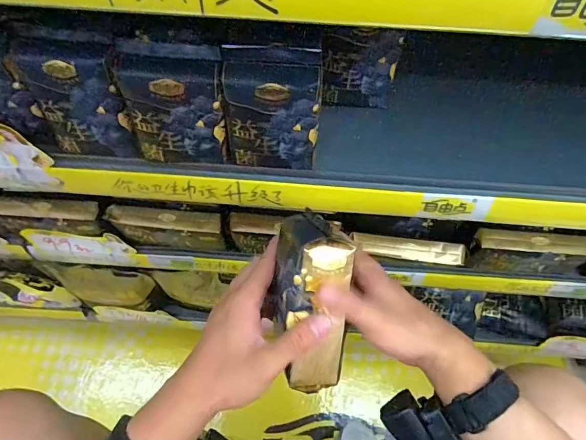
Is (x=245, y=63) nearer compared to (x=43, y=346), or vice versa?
(x=245, y=63)

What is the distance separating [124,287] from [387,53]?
0.608 m

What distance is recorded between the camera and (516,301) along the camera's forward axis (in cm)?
81.8

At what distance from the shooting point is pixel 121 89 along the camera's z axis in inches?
14.45

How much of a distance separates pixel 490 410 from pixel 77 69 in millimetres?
447

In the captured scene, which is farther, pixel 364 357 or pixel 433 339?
pixel 364 357

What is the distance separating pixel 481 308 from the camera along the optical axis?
819 mm

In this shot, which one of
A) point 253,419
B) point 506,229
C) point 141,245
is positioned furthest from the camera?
point 253,419

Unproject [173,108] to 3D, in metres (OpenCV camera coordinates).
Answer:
(-0.110, -0.102, 0.369)

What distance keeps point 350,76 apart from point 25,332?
0.966 metres

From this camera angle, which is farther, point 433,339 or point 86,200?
point 86,200

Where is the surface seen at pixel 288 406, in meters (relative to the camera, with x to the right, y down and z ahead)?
(-0.010, 0.436, 0.935)

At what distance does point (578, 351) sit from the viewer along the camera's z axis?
0.817 meters

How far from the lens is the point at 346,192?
0.469 meters

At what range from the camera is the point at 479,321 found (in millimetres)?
822

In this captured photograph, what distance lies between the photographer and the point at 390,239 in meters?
0.580

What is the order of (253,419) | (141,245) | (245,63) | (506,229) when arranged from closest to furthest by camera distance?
(245,63), (506,229), (141,245), (253,419)

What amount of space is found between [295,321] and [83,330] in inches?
34.48

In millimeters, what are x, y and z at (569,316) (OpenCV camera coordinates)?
(557, 193, 796)

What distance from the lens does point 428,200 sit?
1.484 feet

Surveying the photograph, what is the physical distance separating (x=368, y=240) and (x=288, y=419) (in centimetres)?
56.6

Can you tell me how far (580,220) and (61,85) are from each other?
56.5 cm

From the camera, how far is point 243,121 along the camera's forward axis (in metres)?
0.383
